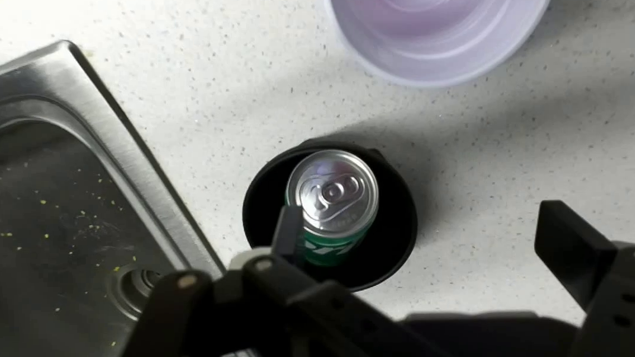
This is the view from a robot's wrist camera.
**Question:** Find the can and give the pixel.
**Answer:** (335, 194)

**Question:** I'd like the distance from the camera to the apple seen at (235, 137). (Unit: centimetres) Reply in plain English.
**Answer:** This image doesn't seem to have an apple in it.

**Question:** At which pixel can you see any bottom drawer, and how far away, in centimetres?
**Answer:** This photo doesn't show any bottom drawer.

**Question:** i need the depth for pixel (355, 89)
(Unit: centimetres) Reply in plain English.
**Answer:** 31.5 cm or so.

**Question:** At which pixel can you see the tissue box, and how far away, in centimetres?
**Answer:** I don't see the tissue box anywhere in the frame.

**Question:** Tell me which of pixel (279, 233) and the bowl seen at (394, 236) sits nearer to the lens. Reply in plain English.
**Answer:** Should be pixel (279, 233).

